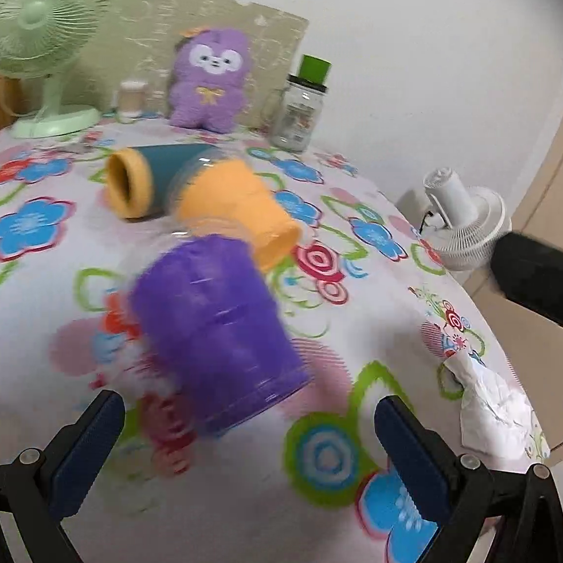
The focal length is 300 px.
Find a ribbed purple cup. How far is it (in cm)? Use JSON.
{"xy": [202, 303], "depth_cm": 11.2}
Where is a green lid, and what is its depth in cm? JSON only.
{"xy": [314, 69], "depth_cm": 38.6}
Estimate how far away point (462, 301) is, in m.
0.303
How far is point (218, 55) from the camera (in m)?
0.394
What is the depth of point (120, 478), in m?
0.111
